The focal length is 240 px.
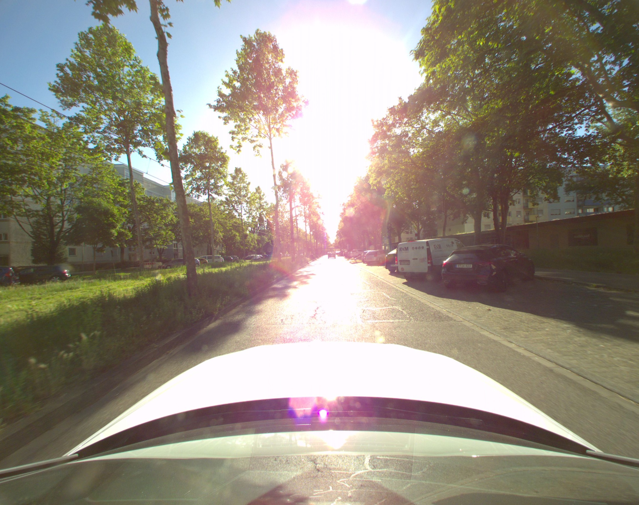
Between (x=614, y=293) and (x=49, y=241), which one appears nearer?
(x=614, y=293)

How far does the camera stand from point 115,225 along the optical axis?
25354 mm

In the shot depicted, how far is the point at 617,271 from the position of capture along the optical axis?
8632 mm

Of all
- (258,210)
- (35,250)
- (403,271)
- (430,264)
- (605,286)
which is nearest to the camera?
(605,286)

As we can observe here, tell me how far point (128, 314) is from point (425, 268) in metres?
9.96

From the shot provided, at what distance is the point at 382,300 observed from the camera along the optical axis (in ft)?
24.0

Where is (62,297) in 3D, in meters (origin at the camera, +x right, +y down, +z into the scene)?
(-10.33, 1.81, 9.43)

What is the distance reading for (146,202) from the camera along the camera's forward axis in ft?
116

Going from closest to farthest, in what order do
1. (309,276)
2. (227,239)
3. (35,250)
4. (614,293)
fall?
(614,293)
(309,276)
(35,250)
(227,239)

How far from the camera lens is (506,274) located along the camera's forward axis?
24.8 ft

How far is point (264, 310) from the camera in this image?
644 centimetres

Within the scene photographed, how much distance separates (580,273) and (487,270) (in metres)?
5.07

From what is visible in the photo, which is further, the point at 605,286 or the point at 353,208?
the point at 353,208

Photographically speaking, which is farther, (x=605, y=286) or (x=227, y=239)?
(x=227, y=239)

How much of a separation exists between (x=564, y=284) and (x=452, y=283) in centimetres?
328

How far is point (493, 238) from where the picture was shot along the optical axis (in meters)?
42.5

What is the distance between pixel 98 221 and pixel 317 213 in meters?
37.8

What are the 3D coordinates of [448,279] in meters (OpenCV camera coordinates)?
(4.13, 0.93, 7.96)

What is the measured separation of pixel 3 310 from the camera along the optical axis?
7187 mm

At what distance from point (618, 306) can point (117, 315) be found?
977 cm

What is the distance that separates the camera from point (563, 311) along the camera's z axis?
5088 mm

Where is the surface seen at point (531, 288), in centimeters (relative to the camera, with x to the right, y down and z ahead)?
(651, 116, 751)

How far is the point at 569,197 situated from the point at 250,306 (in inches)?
2958
